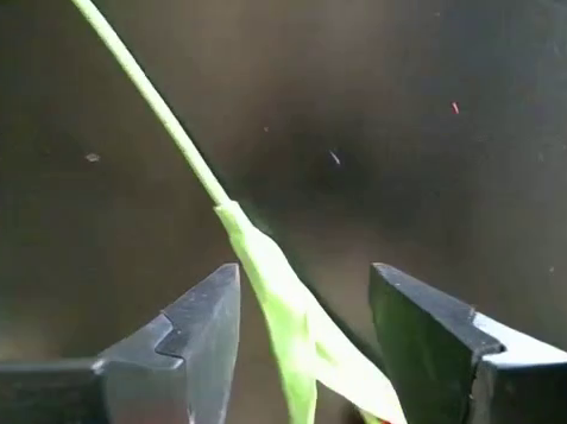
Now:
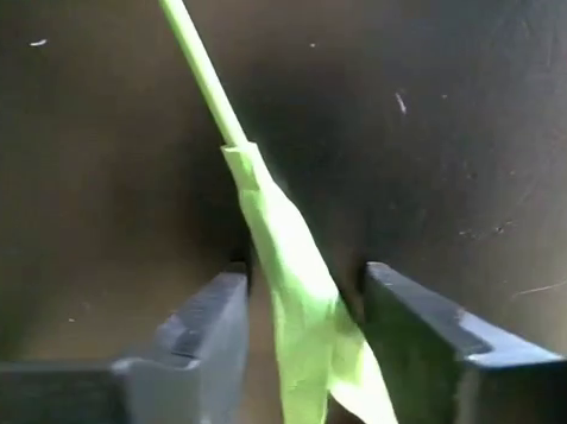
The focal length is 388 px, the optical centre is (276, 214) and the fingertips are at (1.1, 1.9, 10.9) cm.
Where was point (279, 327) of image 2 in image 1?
[271, 330]
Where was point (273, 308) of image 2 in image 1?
[265, 316]
